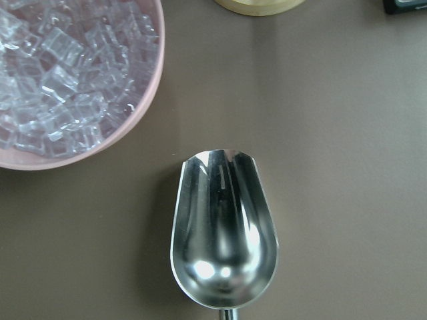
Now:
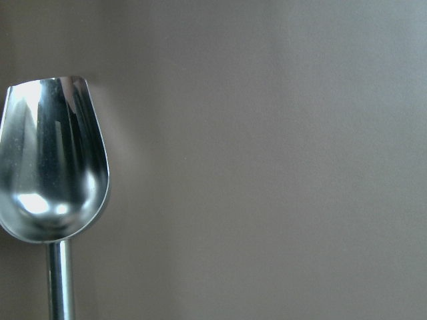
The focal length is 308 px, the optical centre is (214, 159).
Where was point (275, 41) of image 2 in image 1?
out of view
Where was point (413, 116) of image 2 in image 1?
out of view
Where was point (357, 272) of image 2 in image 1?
out of view
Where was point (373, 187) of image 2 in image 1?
out of view
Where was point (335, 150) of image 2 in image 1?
out of view
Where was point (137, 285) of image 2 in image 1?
out of view
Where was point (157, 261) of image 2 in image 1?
out of view
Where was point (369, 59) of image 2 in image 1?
out of view
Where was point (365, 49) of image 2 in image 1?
out of view
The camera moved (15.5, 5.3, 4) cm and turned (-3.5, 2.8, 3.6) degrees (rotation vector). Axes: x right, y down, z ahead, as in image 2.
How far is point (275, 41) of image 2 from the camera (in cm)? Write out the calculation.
Match in image 1: out of view, so can't triangulate
Depth by eye ≈ 28.7 cm
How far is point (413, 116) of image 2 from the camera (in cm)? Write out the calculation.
Match in image 1: out of view, so can't triangulate
Depth by eye ≈ 28.7 cm
